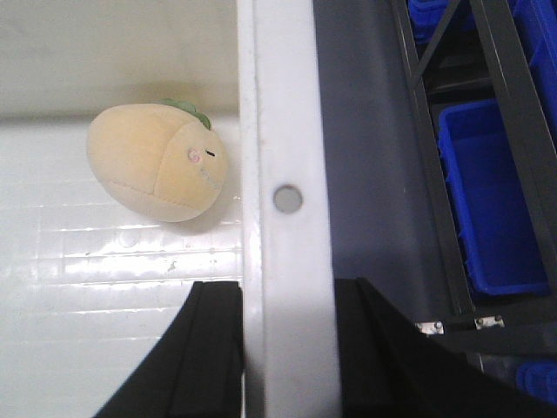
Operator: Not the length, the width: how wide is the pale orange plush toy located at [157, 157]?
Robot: Maybe 0.086 m.
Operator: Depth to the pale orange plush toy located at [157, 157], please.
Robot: Its depth is about 0.266 m.
